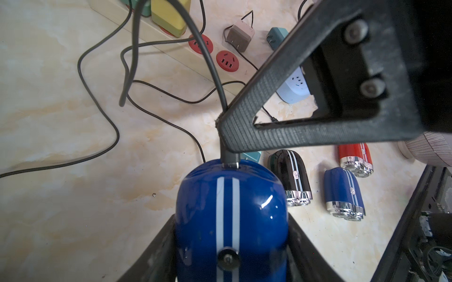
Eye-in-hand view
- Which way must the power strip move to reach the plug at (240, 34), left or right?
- right
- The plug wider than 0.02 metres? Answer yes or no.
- yes
